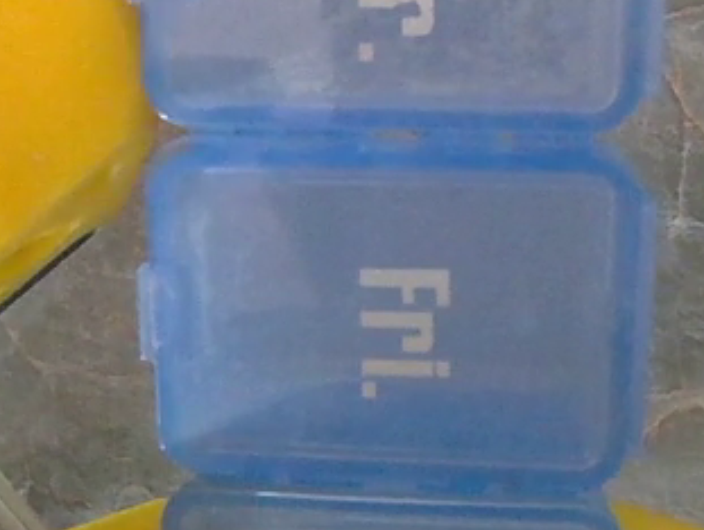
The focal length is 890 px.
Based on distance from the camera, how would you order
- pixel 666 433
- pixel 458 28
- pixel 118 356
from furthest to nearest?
pixel 118 356 → pixel 666 433 → pixel 458 28

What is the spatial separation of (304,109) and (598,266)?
0.083ft

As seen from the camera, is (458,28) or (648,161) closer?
(458,28)

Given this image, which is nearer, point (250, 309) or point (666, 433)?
point (250, 309)

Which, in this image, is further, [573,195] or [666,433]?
[666,433]

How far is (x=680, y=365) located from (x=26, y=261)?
16.3 centimetres

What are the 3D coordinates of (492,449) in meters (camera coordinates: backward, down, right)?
(-0.071, 0.015, 0.011)

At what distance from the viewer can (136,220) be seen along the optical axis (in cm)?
32.2

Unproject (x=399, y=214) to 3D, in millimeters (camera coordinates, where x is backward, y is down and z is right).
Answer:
(-68, -4, 4)

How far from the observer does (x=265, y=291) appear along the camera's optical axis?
7.1 cm

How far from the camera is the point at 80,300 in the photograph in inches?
13.39

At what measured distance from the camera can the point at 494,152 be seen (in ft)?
0.217

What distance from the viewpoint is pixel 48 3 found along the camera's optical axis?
7.1 centimetres

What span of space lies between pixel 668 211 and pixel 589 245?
152 millimetres

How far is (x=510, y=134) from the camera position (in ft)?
0.215

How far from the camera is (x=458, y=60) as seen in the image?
0.212 ft

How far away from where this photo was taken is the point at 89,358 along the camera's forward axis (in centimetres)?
33.6

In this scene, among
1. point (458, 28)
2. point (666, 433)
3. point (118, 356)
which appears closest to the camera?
point (458, 28)

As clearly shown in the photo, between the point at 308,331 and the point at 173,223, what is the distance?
1.4 cm

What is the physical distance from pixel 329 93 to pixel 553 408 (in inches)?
1.19

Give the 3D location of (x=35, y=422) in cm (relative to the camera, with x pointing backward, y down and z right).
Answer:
(-35.5, 6.1, -12.2)

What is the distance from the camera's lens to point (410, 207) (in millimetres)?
68
